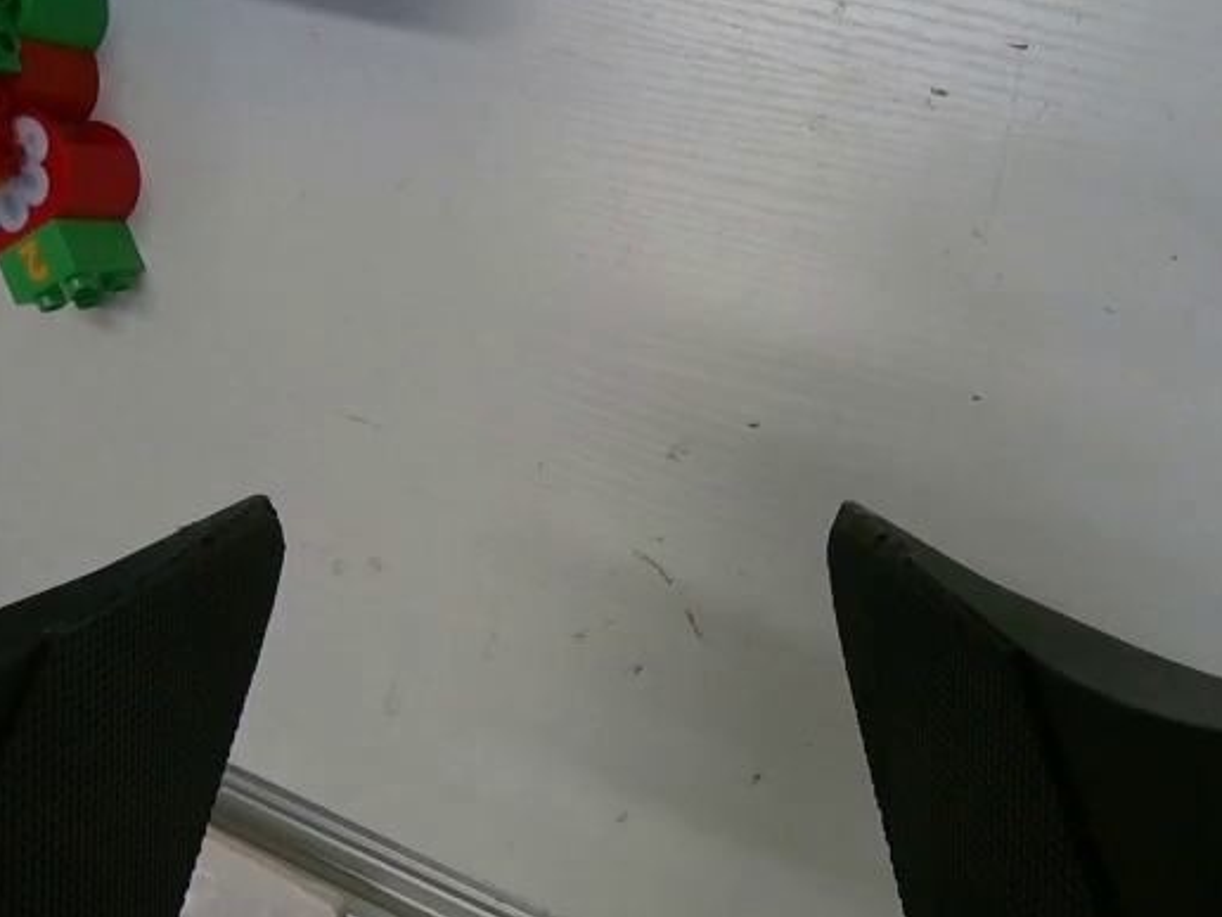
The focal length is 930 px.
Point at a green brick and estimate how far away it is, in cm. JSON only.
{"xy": [72, 261], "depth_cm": 31.0}
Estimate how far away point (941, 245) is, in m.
0.25
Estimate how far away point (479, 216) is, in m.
0.29
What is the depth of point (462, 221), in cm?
29.6
